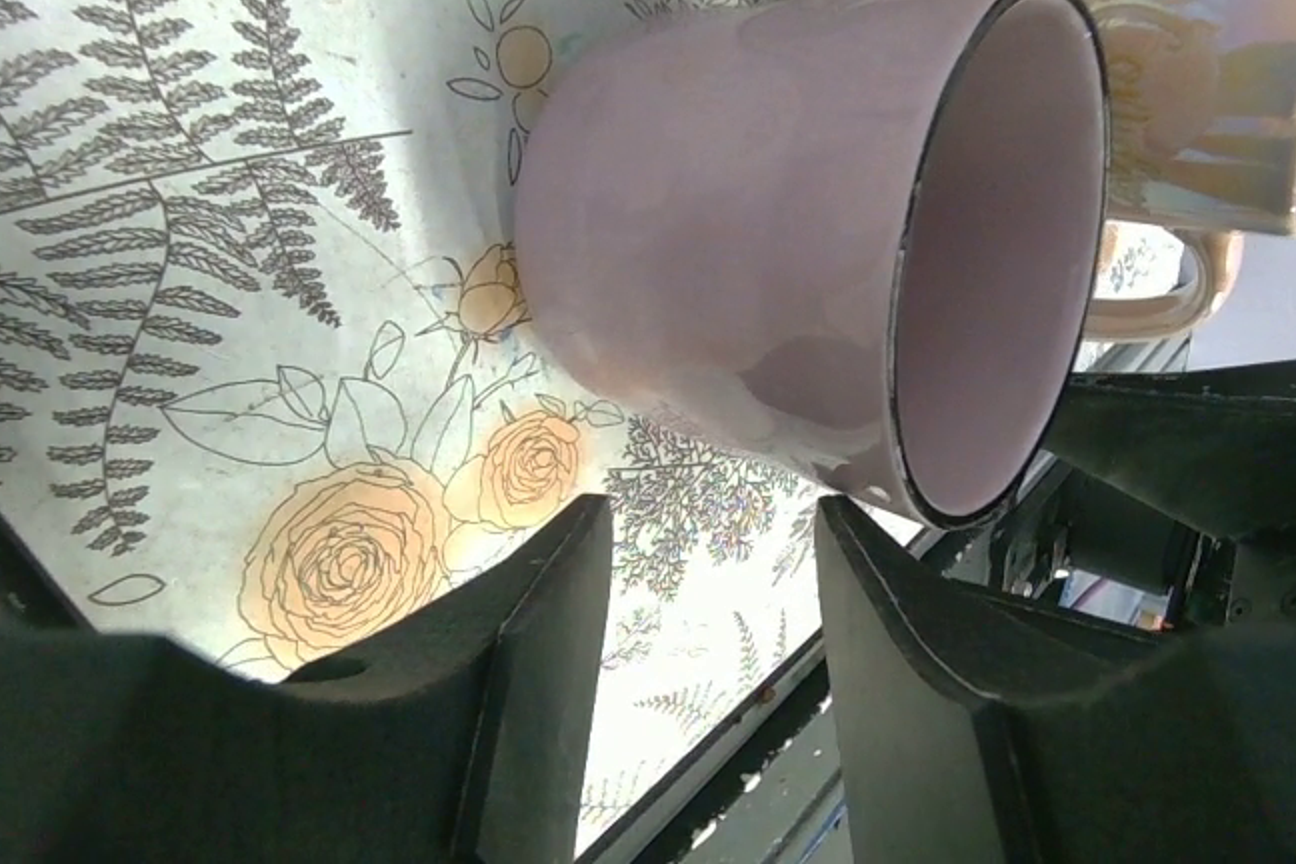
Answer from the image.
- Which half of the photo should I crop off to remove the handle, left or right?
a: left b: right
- b
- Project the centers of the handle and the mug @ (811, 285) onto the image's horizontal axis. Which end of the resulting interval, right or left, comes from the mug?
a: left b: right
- a
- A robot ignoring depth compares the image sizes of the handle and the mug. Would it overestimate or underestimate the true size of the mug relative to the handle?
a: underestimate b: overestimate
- b
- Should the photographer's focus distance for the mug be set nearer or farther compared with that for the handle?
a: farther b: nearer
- b
